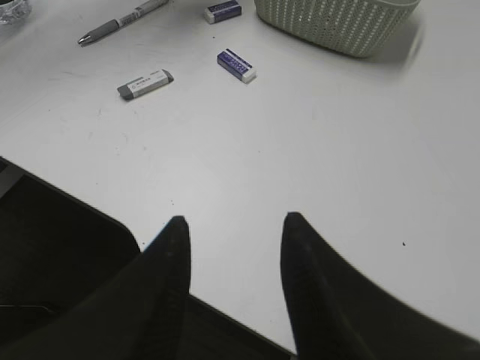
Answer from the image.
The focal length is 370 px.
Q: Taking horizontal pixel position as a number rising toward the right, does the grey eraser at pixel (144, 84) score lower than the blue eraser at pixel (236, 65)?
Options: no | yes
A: yes
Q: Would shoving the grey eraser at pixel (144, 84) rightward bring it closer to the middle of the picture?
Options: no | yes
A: yes
